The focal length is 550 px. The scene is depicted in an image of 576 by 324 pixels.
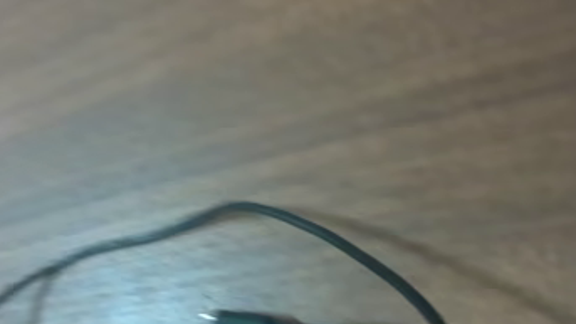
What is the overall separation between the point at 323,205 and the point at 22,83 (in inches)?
7.82

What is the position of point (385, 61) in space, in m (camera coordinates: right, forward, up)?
(0.036, 0.206, 0.037)

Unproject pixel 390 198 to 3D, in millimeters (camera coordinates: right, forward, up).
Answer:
(35, 186, -13)

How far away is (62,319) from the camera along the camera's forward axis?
0.762ft

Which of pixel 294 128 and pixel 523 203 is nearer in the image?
pixel 523 203

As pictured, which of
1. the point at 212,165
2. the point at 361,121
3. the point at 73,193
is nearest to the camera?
the point at 361,121

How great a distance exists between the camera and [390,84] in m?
0.201

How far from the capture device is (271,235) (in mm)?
201

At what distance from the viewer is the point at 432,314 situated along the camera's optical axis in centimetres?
16.7

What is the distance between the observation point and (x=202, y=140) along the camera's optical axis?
23.1 centimetres

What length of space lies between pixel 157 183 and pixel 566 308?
162 millimetres

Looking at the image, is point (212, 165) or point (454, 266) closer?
point (454, 266)

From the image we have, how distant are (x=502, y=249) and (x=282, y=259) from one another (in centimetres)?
7.5

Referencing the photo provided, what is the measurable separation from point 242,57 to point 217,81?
0.048 feet

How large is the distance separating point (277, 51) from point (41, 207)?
13.8 cm

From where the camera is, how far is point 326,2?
0.743 ft

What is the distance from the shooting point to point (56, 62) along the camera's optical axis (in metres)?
0.293

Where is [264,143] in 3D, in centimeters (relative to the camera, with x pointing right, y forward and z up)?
(-0.9, 21.7, 0.7)

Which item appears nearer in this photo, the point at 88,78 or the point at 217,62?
the point at 217,62

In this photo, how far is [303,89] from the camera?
21.7cm

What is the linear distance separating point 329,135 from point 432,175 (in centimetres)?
4.2

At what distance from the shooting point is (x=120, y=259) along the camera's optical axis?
0.230m

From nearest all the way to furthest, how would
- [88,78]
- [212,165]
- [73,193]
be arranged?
[212,165] < [73,193] < [88,78]
